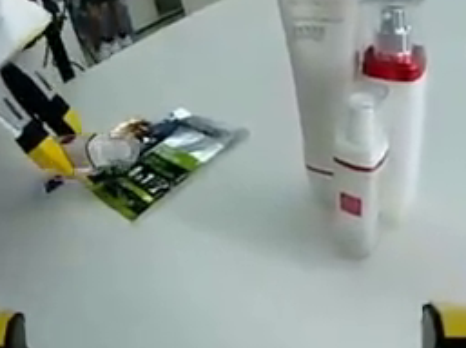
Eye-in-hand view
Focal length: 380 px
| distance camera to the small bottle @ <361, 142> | 19.8 centimetres. |
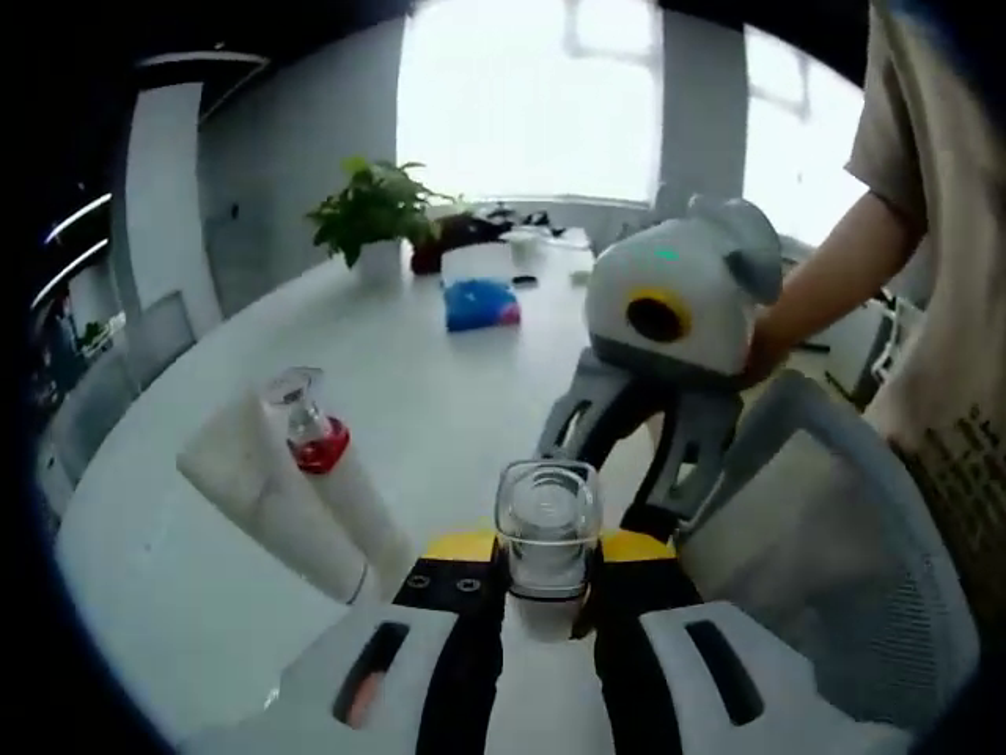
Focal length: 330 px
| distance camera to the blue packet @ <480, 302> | 54.5 centimetres. |
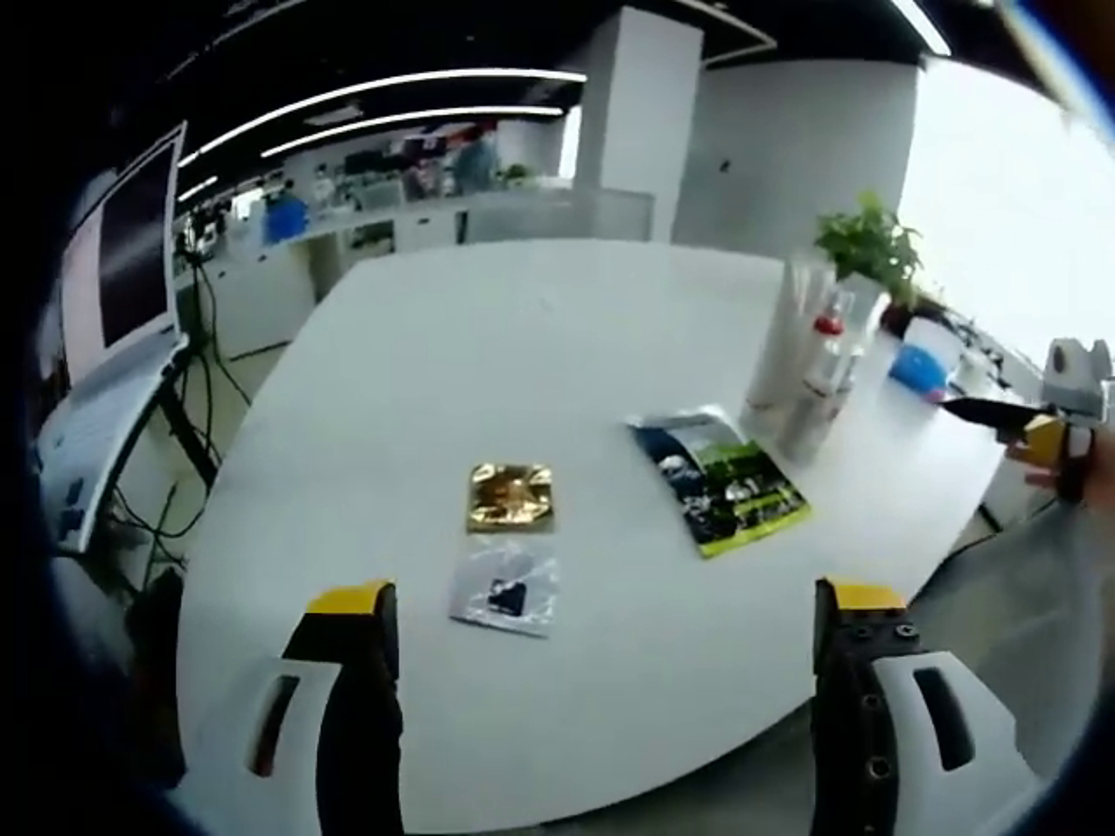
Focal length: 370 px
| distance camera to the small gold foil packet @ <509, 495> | 27.0 centimetres. |
